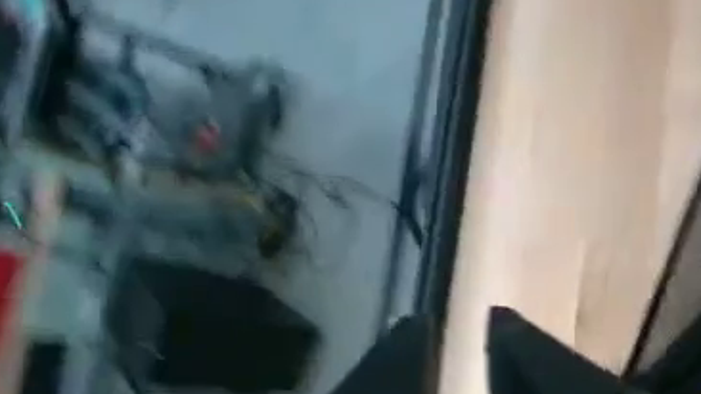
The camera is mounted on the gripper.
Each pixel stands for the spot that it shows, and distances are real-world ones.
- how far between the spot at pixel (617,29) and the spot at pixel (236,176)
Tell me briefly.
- It's about 2.62 metres.
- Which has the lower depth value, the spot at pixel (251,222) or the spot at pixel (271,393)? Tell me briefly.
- The spot at pixel (271,393) is the nearer one.
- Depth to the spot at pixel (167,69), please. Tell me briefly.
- It's 3.13 metres away.
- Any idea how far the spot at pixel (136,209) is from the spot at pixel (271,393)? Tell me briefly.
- About 1.25 metres.
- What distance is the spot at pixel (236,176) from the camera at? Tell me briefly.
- 2.92 metres.
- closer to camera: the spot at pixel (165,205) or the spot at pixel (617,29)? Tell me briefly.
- That would be the spot at pixel (617,29).
